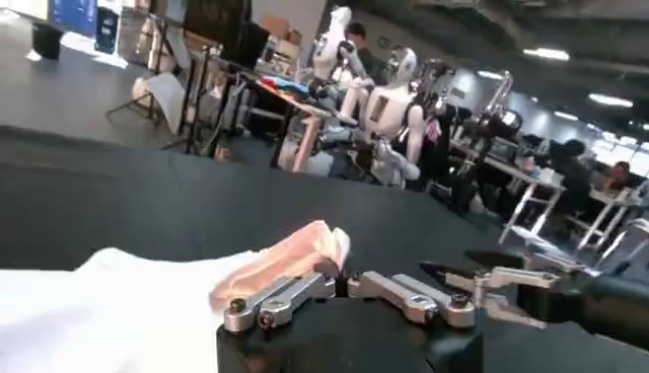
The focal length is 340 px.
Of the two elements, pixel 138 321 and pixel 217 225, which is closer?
pixel 138 321

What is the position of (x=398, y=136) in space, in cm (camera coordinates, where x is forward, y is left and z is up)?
(208.0, -47.2, 31.3)

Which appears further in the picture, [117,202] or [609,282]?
[117,202]

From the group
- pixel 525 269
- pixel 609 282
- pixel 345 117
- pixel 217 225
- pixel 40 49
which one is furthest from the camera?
pixel 40 49

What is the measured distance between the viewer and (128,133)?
2779 millimetres

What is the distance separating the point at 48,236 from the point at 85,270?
0.065 m

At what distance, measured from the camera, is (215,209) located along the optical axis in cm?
44.2

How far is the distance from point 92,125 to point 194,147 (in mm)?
927

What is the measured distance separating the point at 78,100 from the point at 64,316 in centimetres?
365.6

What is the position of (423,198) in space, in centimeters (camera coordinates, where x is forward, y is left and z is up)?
(82.5, -25.0, -2.8)

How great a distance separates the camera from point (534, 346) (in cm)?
40.0

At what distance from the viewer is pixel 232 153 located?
313.4 centimetres

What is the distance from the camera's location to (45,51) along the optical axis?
3877mm

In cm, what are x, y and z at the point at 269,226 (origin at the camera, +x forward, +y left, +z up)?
(45.0, 7.1, -5.3)

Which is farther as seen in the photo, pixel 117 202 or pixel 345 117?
pixel 345 117

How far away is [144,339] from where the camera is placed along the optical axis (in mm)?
232

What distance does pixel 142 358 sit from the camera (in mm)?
220

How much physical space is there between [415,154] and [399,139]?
14.9cm

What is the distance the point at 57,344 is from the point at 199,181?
0.309 meters

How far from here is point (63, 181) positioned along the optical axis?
1.266 feet

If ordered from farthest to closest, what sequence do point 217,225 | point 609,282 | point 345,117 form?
point 345,117
point 217,225
point 609,282

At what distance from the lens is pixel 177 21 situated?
2675 mm

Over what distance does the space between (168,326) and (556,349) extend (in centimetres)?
44.0
